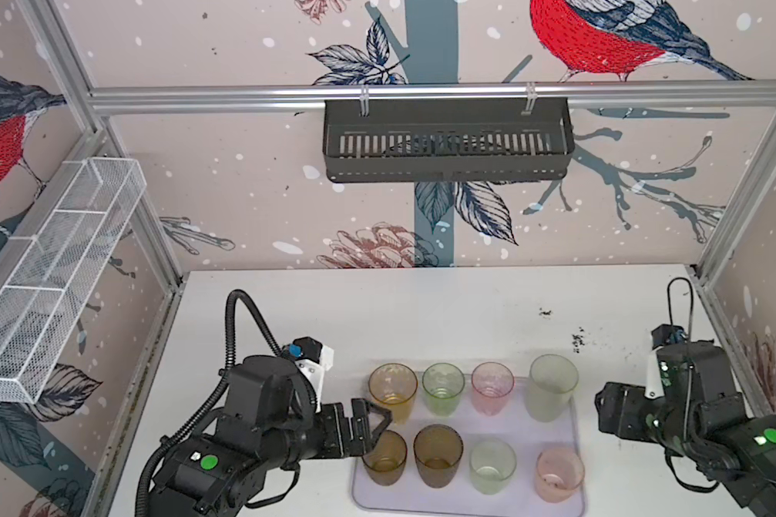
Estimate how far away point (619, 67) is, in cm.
93.5
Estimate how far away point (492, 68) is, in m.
0.94
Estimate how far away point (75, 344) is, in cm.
95.1
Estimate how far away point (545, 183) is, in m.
1.12
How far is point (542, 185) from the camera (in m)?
1.12
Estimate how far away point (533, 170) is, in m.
0.92
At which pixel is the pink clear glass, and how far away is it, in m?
(493, 384), 1.019 m
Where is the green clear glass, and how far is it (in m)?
(443, 384), 1.002 m
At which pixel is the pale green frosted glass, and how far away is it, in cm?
(552, 378), 93.1 cm
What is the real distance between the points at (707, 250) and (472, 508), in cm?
77.8
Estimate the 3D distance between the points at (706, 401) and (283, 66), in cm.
79.8
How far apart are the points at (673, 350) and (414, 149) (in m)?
0.65
